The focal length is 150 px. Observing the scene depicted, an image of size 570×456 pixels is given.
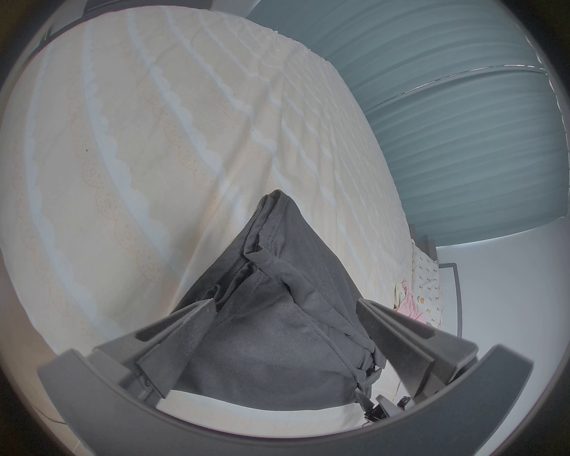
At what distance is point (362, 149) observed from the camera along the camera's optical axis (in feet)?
1.65

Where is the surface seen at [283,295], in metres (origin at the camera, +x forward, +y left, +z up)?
(0.155, 0.001, -0.070)

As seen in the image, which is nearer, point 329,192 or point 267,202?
point 267,202

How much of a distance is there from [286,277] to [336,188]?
0.683 feet

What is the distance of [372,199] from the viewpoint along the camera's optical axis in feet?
1.49

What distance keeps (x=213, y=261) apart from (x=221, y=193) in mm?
60

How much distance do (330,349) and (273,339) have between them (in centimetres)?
11.4

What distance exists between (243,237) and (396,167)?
1634 mm

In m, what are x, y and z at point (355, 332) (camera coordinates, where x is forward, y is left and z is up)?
(0.236, -0.132, -0.192)

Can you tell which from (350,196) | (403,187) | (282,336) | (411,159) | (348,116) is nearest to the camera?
(282,336)

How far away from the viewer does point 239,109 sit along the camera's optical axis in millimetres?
156

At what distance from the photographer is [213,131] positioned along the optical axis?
5.20 inches

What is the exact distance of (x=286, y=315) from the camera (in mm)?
150

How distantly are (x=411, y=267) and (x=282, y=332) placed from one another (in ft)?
4.54

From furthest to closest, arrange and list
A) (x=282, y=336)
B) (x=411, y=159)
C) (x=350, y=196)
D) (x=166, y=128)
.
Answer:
(x=411, y=159), (x=350, y=196), (x=282, y=336), (x=166, y=128)

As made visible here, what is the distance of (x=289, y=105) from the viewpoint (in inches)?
9.07

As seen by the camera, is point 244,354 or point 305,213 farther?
point 305,213

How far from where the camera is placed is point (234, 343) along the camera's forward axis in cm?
11.3

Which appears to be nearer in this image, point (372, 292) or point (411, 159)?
point (372, 292)

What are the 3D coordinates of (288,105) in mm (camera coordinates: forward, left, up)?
(226, -6, 214)

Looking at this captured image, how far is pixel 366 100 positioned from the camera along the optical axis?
3.143ft

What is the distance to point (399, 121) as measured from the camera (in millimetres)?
937

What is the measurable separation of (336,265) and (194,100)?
0.913 feet
